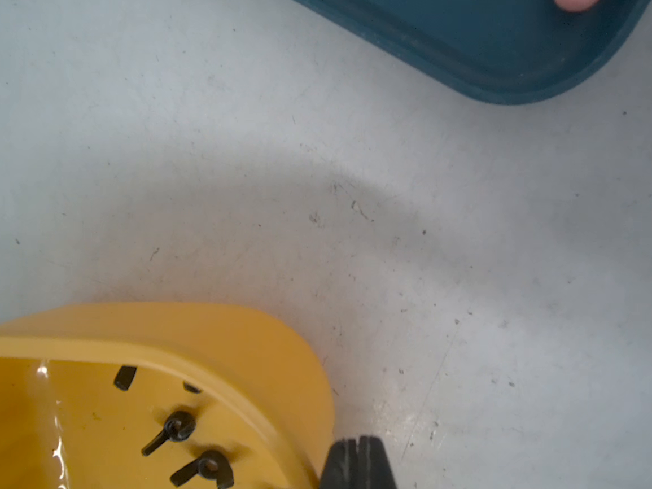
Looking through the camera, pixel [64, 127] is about 0.16 m away.
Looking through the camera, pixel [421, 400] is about 0.15 m away.
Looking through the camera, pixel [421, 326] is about 0.14 m away.
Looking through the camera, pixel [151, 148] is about 0.16 m away.
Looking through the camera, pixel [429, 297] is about 0.14 m away.
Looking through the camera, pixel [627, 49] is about 0.11 m away.
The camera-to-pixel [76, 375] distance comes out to 0.17 m.
